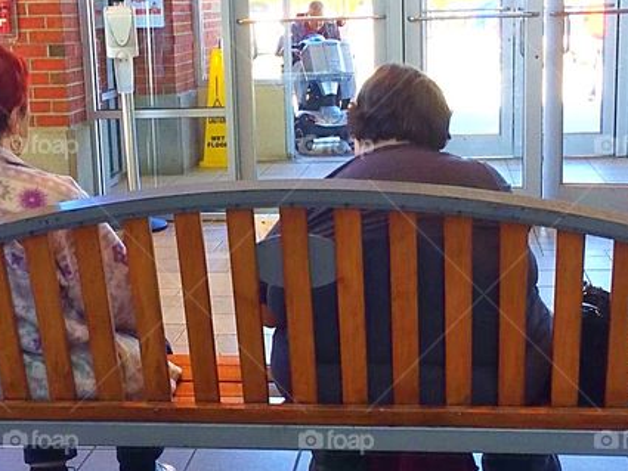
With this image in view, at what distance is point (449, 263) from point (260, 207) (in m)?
0.36

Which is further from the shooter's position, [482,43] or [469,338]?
[482,43]

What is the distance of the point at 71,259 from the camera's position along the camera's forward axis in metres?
2.41

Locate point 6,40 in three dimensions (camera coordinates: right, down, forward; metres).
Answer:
(-1.84, -1.17, 6.71)

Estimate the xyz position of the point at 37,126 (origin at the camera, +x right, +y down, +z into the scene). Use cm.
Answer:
(-166, -66, 674)

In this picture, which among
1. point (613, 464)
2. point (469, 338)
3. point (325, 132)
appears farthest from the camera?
point (325, 132)

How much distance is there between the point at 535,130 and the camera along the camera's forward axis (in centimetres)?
667

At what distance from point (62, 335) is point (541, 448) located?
951mm

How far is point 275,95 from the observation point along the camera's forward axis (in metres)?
7.53

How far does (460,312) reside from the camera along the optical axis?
2078 mm

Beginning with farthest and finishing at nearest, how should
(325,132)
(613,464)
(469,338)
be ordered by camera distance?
(325,132), (613,464), (469,338)

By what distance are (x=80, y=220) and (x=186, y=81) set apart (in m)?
5.88

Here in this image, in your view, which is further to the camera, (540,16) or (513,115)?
(513,115)

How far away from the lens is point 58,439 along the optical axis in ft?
7.48

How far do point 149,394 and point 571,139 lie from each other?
569 cm

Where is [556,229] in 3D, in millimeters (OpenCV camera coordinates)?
(429, -11, 1994)

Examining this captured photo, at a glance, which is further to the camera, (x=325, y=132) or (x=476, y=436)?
(x=325, y=132)

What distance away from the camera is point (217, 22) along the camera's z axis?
8.27m

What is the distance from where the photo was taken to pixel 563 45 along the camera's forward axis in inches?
260

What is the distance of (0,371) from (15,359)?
0.14 ft

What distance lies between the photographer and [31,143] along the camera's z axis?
6.75m

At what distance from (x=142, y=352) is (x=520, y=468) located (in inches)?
42.4

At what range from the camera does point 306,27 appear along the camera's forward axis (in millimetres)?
6930
